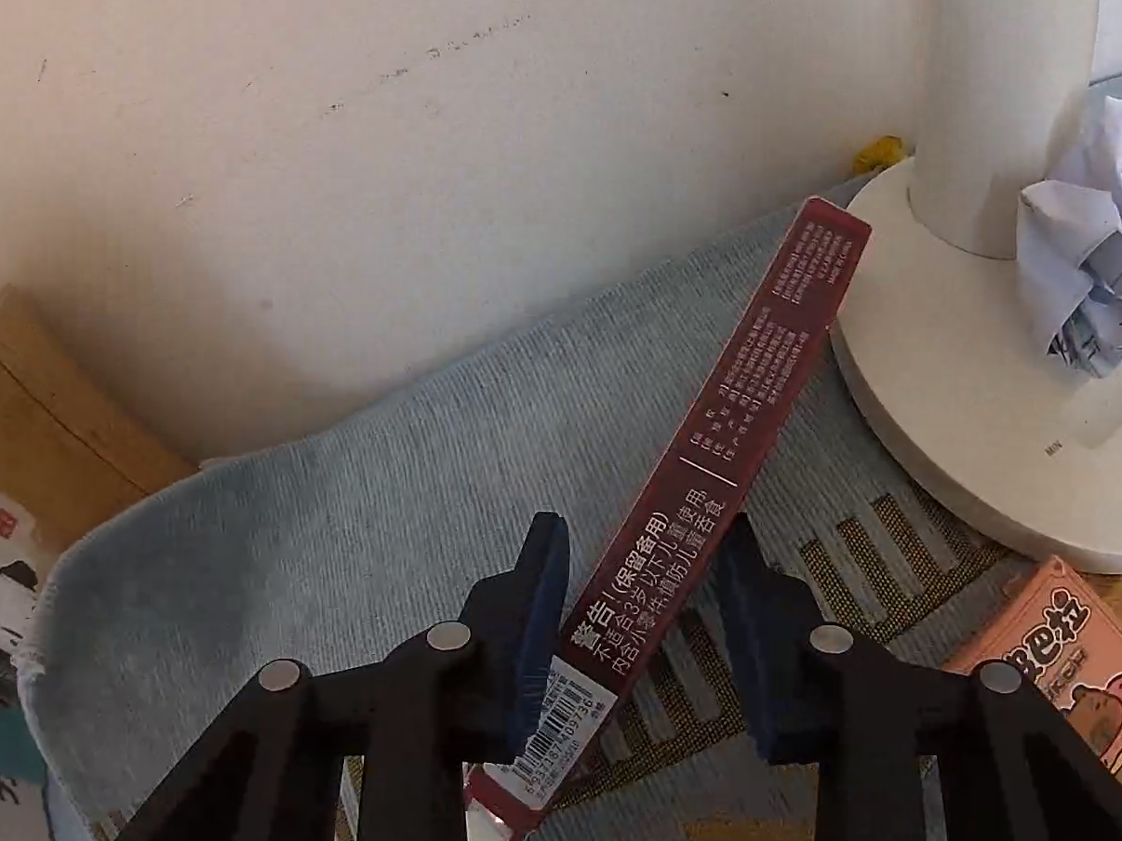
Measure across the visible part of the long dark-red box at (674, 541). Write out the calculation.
True size ~ 1.8 cm
Endpoints: (628, 515), (708, 561)
Size in pixels = sqrt((708 - 628)**2 + (561 - 515)**2) = 92 px
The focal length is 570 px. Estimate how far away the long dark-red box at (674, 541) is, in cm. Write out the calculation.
Depth = focal length * true size / size in pixels = 570 * 1.8 / 92 = 11.2 cm
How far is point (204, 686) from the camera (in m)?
0.117
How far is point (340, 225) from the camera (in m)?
0.140
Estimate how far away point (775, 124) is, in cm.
17.4
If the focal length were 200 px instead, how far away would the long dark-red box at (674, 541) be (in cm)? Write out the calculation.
Depth = focal length * true size / size in pixels = 200 * 1.8 / 92 = 3.9 cm
